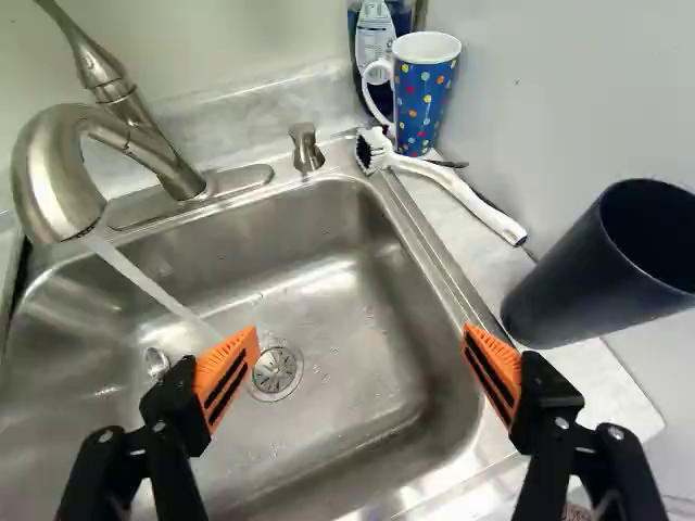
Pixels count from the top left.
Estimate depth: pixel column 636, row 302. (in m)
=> Looks like 0.153 m.
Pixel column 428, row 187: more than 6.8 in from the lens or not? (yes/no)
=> yes
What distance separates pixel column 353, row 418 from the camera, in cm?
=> Depth: 43.7 cm.
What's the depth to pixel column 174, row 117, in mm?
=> It's 391 mm away.
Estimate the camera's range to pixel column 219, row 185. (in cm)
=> It's 41.1 cm away.
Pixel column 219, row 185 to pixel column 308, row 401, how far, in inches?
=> Roughly 15.5 in in a straight line.
